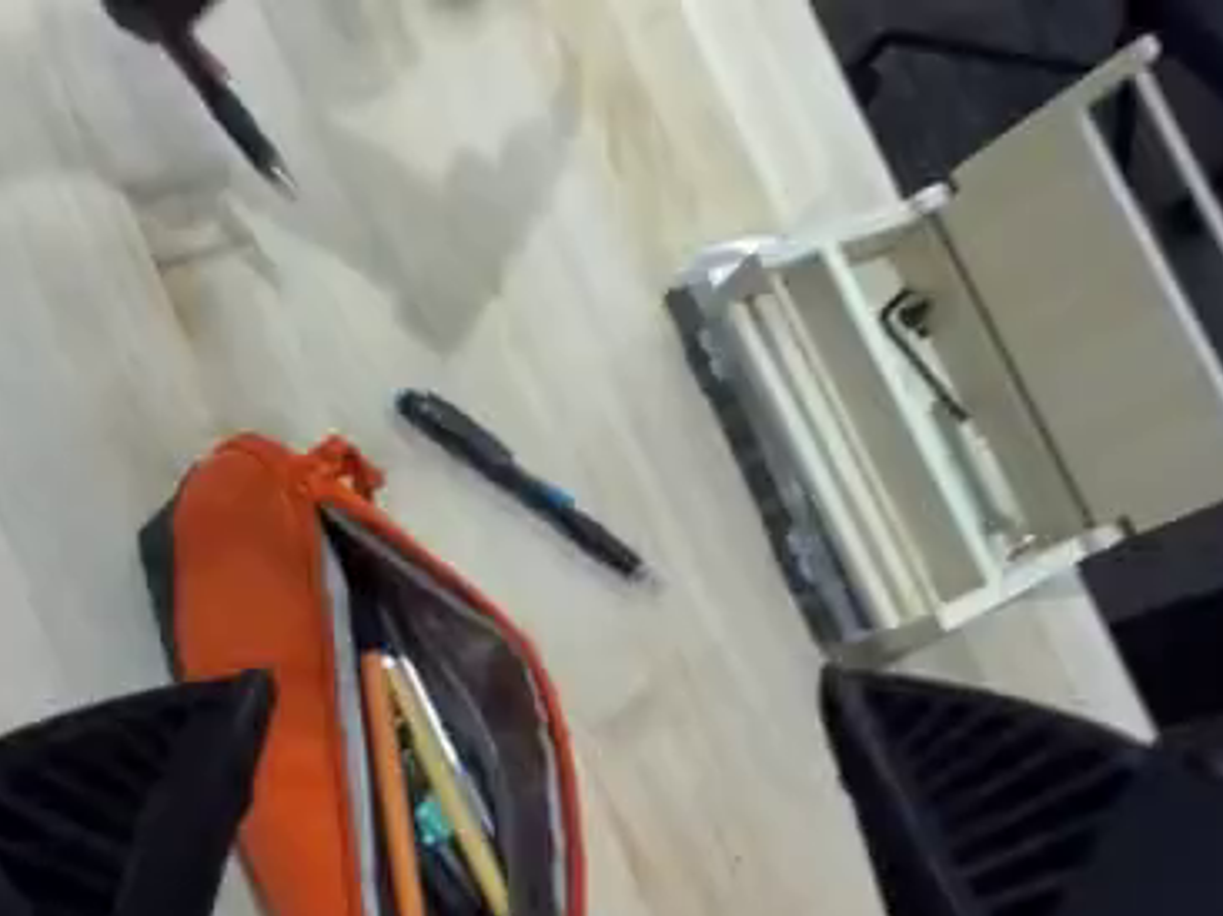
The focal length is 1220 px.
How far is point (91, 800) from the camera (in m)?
0.146
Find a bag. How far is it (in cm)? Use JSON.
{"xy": [302, 596], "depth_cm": 40.8}
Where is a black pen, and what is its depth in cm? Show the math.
Pixel: (429, 412)
Opposite edges: (402, 392), (645, 574)
Span in the image = √((645 − 402)² + (574 − 392)²) = 304 px
Real span ≈ 13.3 cm
Depth = focal length × real span / span in the image = 1220 × 13.3 / 304 = 53.4 cm
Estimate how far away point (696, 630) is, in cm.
55.7
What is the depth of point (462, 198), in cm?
56.9
